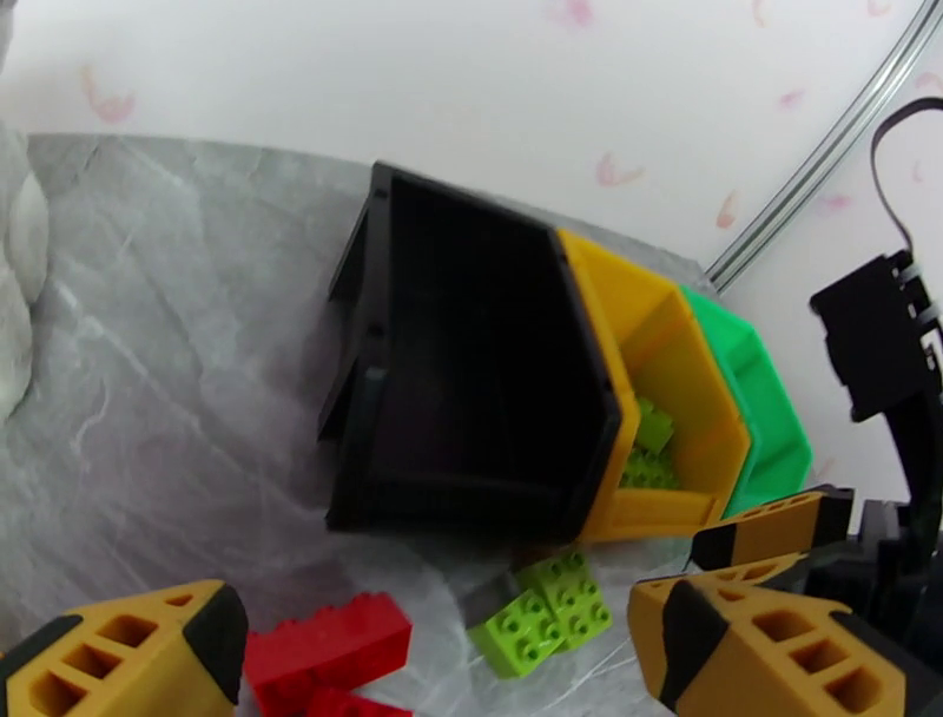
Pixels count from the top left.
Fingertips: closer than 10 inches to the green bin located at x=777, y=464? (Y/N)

N.

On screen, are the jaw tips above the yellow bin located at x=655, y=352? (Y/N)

N.

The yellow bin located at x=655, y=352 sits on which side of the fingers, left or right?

Right.

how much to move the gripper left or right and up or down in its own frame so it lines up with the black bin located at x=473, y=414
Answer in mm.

Right: 7 millimeters, down: 66 millimeters.

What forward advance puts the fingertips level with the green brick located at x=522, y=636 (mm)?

59 millimeters.

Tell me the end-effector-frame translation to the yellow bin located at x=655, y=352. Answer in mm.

Right: 146 millimeters, down: 63 millimeters, forward: 255 millimeters.

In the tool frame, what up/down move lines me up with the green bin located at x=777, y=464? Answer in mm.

Down: 139 millimeters.

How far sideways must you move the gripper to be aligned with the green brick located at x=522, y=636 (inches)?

Right: 1.0 inches.

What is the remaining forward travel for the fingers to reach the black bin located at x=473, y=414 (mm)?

178 millimeters.

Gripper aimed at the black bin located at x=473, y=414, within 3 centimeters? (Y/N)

N.

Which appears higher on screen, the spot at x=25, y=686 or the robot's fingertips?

The robot's fingertips.

